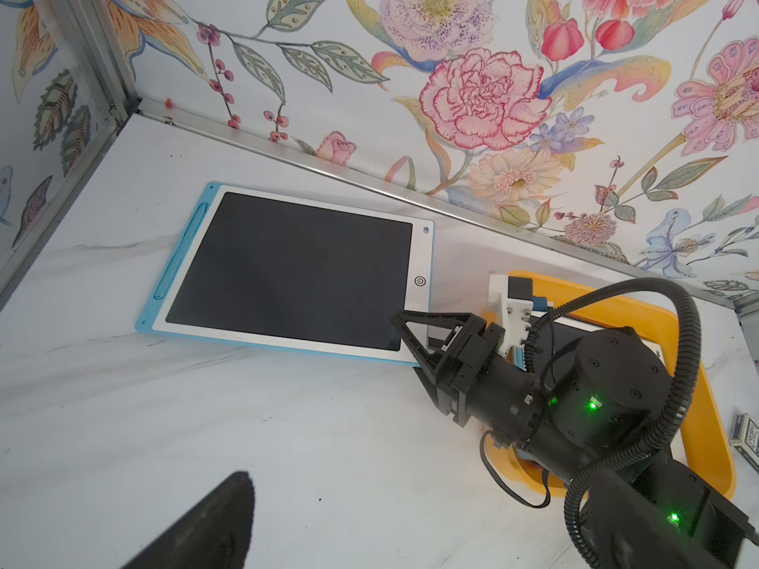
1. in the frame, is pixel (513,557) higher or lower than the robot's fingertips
lower
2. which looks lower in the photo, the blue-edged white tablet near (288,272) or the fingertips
the fingertips
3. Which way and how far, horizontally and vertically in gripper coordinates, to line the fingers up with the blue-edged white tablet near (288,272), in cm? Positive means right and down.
[-16.2, 7.0]
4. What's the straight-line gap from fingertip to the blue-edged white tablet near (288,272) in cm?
36.0
